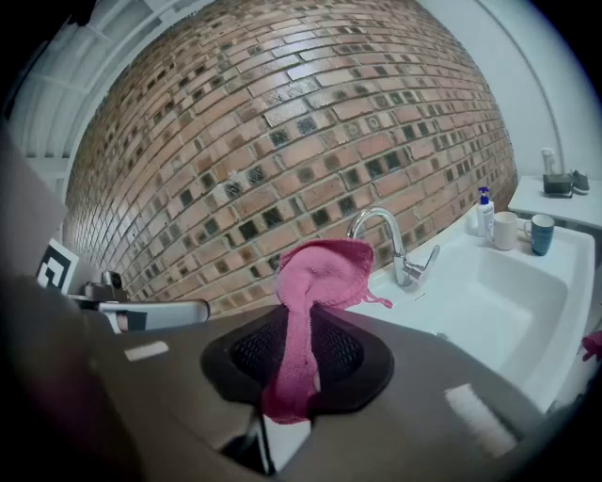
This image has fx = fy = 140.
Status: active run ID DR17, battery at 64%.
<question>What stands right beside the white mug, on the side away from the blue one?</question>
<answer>A white bottle with a blue top</answer>
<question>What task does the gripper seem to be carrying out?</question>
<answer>Moving a cloth</answer>
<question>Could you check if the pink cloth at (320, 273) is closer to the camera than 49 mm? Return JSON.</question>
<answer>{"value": false}</answer>
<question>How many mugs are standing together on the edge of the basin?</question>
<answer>Two</answer>
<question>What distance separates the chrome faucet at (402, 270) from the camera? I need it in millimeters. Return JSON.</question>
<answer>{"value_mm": 336}</answer>
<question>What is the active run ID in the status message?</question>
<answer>The active run ID is DR17.</answer>
